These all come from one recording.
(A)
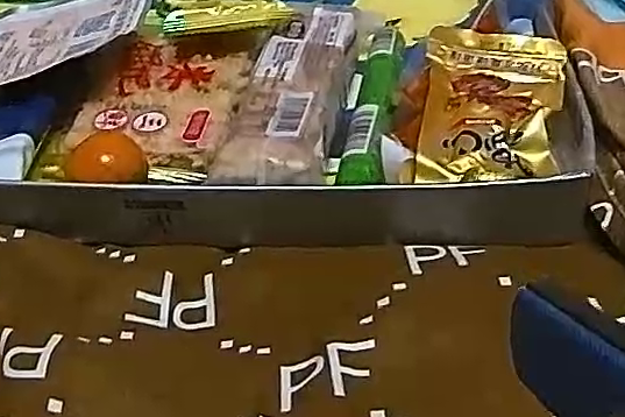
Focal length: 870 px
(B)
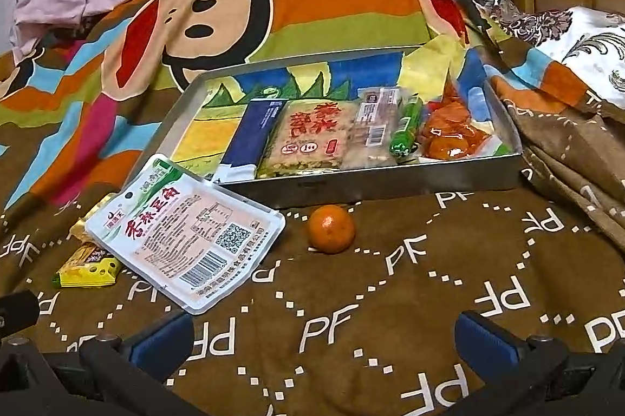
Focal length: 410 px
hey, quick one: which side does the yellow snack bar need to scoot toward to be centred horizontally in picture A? Left.
